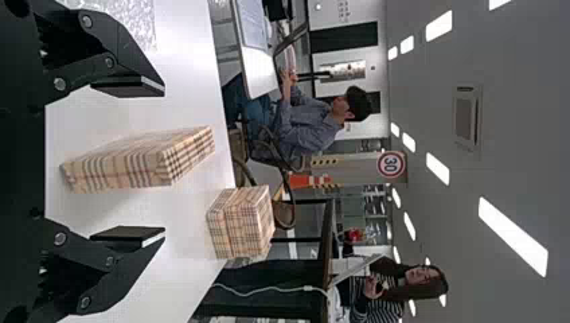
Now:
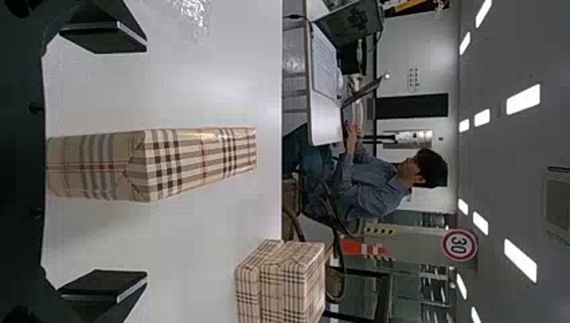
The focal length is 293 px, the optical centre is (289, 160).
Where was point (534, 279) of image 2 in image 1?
[447, 182]
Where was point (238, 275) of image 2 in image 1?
[209, 217]
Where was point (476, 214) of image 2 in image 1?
[405, 135]
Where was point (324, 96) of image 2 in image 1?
[255, 49]
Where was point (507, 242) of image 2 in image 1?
[428, 156]
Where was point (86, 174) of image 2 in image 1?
[132, 176]
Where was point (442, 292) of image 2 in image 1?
[382, 205]
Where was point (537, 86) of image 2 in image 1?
[449, 12]
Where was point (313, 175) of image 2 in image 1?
[256, 122]
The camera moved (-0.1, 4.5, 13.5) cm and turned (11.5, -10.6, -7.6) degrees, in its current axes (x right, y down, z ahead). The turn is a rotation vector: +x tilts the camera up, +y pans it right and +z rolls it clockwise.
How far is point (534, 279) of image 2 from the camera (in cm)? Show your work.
Same point in image 1: (447, 182)
Lens distortion: small
Without the rotation = (447, 182) rotated by (-11.5, 10.6, 7.6) degrees = (526, 279)
Shift in x = 526 − 534 = -8 px, too small to triangulate
Estimated depth ≈ 360.4 cm
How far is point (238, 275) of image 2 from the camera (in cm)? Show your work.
Same point in image 1: (209, 217)
Lens distortion: small
Without the rotation = (209, 217) rotated by (-11.5, 10.6, 7.6) degrees = (251, 270)
Shift in x = 251 − 238 = 13 px
Pixels from centre = 251 − 289 = -38 px
Depth = (focal length × move right − pixels from centre × move ahead) / shift = (293 × (-0.1) − (-38) × 13.5) / 13 = (-29.3 − (-513)) / 13 = 483.7 / 13 = 37.2 cm
